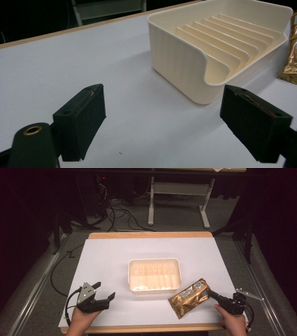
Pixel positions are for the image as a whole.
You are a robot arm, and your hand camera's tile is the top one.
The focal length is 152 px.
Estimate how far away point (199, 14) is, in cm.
28.8
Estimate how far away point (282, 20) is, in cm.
26.1
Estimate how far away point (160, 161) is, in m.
0.16
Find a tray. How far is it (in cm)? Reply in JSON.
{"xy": [196, 59], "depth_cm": 17.2}
